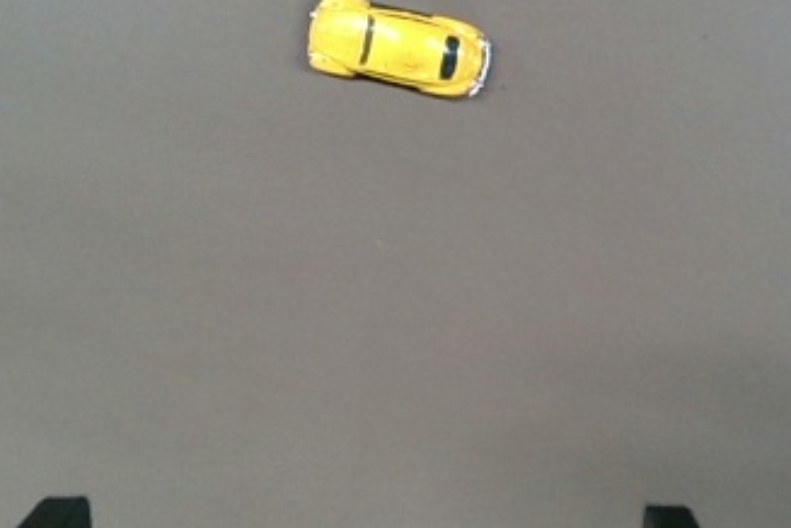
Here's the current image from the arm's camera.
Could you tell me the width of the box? This photo doesn't show any box.
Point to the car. (397,47)
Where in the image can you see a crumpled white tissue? The camera can't see the crumpled white tissue from here.
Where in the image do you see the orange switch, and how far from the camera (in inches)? This photo doesn't show any orange switch.
